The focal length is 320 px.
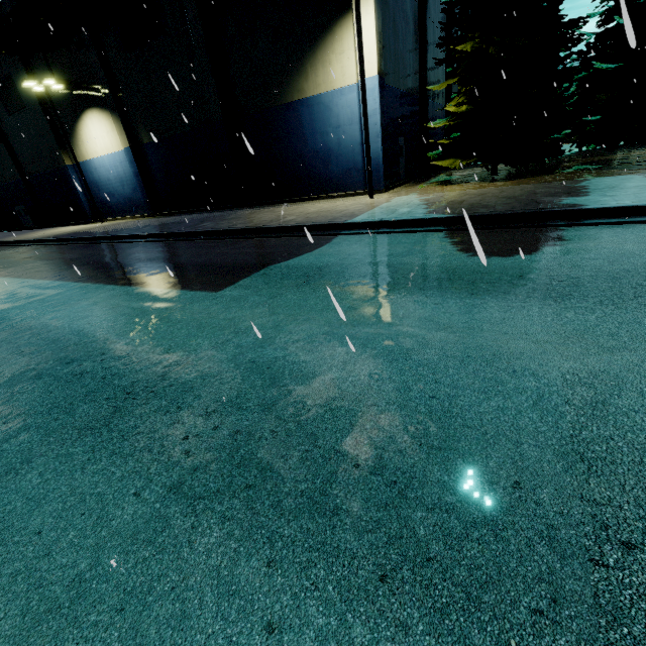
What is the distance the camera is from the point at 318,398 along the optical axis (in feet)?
9.63

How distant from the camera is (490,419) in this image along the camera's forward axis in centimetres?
243

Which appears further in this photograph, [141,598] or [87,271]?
[87,271]

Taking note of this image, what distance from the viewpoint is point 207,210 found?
78.8ft

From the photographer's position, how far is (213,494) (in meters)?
2.19

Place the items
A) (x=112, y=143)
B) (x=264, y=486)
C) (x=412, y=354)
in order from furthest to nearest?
(x=112, y=143) → (x=412, y=354) → (x=264, y=486)

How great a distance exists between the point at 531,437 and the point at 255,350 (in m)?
2.84

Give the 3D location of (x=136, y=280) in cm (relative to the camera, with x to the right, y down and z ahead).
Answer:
(-463, -107, 803)

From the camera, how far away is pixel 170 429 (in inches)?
112

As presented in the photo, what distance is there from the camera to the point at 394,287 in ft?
16.8

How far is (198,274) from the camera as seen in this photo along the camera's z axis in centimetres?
770

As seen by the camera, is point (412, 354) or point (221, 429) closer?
point (221, 429)

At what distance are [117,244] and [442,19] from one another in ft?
103

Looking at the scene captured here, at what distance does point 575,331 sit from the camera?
10.8ft

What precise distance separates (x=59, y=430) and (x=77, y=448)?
462 mm

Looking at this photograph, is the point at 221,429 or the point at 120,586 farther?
the point at 221,429

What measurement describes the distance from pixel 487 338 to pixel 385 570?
99.4 inches

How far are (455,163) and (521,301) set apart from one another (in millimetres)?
14636

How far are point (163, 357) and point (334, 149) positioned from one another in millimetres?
17584

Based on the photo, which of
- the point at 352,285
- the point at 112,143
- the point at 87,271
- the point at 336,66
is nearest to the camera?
the point at 352,285

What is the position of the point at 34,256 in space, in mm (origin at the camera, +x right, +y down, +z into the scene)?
(-13369, -3067, 14984)

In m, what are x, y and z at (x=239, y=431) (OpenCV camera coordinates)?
(-0.69, 0.90, 2.69)

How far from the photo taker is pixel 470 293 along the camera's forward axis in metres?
4.50
